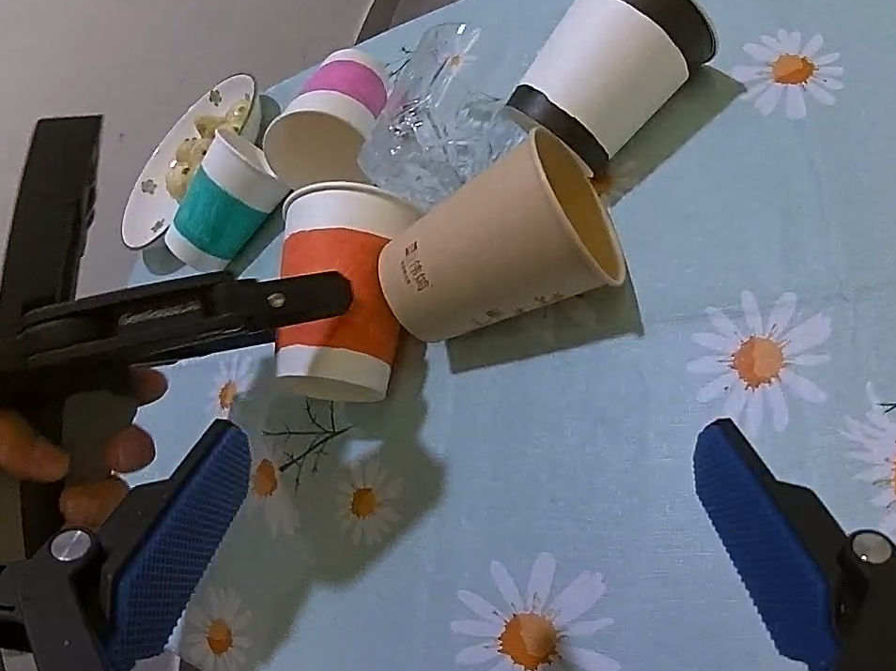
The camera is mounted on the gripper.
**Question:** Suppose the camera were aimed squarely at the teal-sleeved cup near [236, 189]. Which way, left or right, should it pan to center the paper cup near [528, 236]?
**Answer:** right

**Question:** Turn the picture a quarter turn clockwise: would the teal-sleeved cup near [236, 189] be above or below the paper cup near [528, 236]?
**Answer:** above

